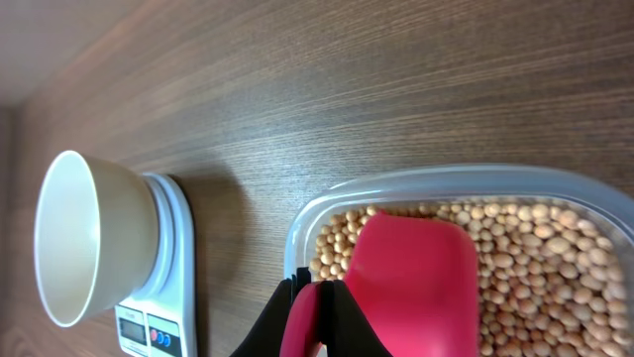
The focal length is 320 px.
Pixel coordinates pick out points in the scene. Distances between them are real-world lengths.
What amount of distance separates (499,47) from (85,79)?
64.8 centimetres

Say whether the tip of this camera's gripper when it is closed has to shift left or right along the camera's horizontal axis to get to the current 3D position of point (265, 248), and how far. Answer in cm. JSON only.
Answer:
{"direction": "left", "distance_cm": 4.3}

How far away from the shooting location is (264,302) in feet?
0.958

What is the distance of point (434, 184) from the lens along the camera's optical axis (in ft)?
0.463

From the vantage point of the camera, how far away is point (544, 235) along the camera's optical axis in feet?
0.462

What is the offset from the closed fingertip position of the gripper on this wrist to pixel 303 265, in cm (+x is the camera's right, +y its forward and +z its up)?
(-0.6, 9.1, -1.6)

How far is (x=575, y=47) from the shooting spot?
171 mm

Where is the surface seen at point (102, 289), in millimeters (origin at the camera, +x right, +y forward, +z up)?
(-180, 270, -95)

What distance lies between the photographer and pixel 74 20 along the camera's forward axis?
19.30 inches

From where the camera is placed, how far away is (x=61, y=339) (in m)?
0.571

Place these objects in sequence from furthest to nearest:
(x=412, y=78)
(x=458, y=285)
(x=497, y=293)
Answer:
(x=412, y=78) → (x=497, y=293) → (x=458, y=285)

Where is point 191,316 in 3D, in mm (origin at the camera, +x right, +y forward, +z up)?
(-127, 332, -145)

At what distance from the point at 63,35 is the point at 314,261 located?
60.9 cm

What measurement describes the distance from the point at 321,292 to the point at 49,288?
0.391 metres

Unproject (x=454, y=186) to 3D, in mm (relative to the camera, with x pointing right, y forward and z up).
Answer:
(60, 136, -4)

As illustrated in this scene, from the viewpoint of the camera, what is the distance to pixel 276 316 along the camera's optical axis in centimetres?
7.0

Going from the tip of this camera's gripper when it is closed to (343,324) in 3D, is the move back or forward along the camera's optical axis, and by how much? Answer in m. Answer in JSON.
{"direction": "back", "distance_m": 0.028}

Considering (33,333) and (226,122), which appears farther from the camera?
(33,333)

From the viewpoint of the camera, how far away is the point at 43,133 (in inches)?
27.22

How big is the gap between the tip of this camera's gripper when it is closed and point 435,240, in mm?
76

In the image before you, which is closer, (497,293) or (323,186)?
(497,293)

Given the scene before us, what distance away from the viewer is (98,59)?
54.0cm

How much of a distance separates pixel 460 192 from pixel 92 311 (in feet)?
1.027

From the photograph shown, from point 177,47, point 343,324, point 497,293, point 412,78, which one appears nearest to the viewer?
point 343,324

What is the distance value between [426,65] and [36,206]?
33.28 inches

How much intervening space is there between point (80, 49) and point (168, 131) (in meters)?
0.342

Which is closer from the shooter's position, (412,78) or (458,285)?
(458,285)
